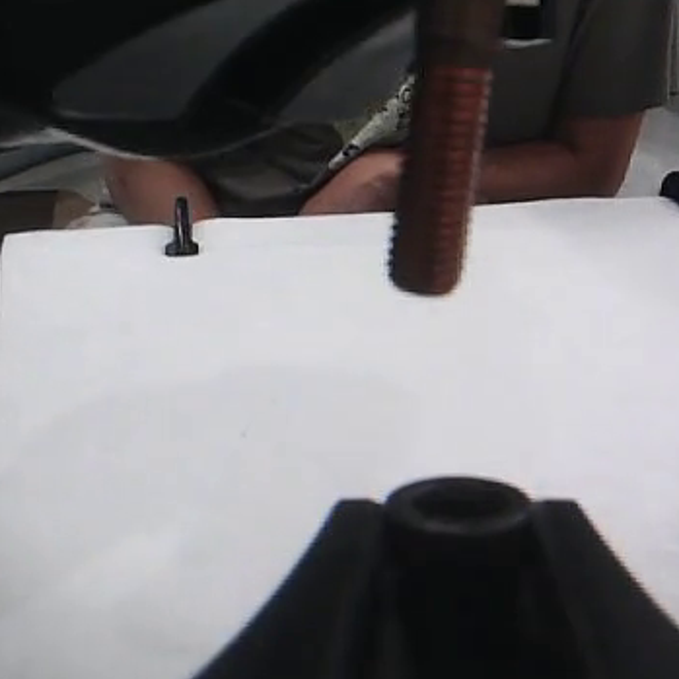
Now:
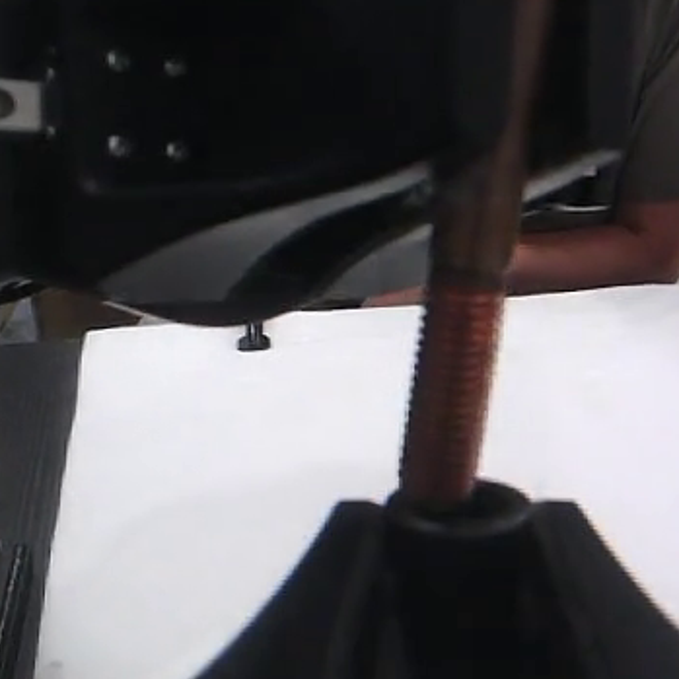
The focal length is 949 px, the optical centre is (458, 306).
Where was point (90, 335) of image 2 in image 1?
[8, 238]
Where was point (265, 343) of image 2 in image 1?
[194, 248]
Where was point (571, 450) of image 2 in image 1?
[503, 353]
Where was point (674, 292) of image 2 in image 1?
[609, 206]
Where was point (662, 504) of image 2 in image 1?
[591, 404]
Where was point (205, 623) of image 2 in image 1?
[133, 516]
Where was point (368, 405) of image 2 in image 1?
[300, 310]
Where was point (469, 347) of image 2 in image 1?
moved
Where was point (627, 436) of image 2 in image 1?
[559, 341]
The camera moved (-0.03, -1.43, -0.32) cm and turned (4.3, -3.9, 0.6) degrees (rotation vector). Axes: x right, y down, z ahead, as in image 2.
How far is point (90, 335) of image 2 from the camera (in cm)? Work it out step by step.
Same point in image 1: (8, 238)
Lens distortion: small
Corrected for the turn = (8, 238) rotated by (-4.3, 3.9, -0.6) degrees = (85, 315)
Shift in y = 315 - 335 = -20 px
Pixels from centre = 315 - 306 = 9 px
Depth = (focal length × move down - pixels from centre × move ahead) / shift = (949 × (-1.43) - 9 × (-0.32)) / (-20) = (-1357.07 - (-2.88)) / (-20) = -1354.19 / (-20) = 67.7 cm
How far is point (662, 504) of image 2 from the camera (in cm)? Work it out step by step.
Same point in image 1: (591, 404)
Lens distortion: small
Corrected for the turn = (591, 404) rotated by (-4.3, 3.9, -0.6) degrees = (661, 477)
Shift in y = 477 - 504 = -27 px
Pixels from centre = 477 - 306 = 171 px
Depth = (focal length × move down - pixels from centre × move ahead) / shift = (949 × (-1.43) - 171 × (-0.32)) / (-27) = (-1357.07 - (-54.72)) / (-27) = -1302.35 / (-27) = 48.2 cm
